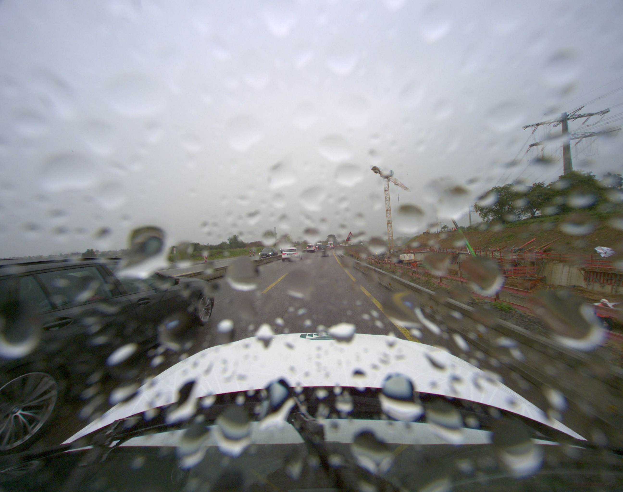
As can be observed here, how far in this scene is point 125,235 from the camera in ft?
48.3

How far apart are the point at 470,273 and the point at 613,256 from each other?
47.0 feet

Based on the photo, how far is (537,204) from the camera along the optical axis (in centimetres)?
6164

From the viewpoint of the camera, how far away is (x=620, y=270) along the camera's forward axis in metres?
23.5

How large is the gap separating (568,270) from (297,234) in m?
34.5

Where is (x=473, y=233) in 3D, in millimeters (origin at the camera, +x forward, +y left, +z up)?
(69117, -46699, 3309)

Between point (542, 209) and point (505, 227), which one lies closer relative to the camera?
point (505, 227)

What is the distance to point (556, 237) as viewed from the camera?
37.9 m

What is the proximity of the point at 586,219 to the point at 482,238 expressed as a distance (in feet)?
73.2

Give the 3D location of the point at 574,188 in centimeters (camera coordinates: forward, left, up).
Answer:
(6135, -6814, 1444)

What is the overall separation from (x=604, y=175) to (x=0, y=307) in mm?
102625

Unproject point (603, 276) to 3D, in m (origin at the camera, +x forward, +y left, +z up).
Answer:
(25.49, -31.50, -3.47)

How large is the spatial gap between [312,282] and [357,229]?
18.1 metres

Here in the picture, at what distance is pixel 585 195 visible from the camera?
59.6 m

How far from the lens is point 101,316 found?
2.44 m

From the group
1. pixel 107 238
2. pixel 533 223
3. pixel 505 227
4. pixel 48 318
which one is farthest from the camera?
pixel 505 227

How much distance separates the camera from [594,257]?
28.4 metres

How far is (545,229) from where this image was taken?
42.8 m

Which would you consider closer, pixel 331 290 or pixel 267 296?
pixel 267 296

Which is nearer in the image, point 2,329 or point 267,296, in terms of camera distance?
point 2,329

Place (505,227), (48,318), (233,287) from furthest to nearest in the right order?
(505,227)
(233,287)
(48,318)

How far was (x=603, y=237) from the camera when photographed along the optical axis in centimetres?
3076

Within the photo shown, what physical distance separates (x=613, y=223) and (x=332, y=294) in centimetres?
4747
